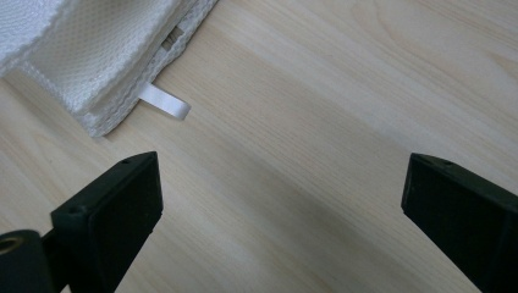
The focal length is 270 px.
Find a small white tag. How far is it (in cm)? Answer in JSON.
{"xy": [165, 101], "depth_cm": 16.1}
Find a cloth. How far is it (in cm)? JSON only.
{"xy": [92, 55], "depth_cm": 14.3}
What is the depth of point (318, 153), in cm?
14.7
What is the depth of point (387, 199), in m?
0.138
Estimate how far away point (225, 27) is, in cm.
16.8
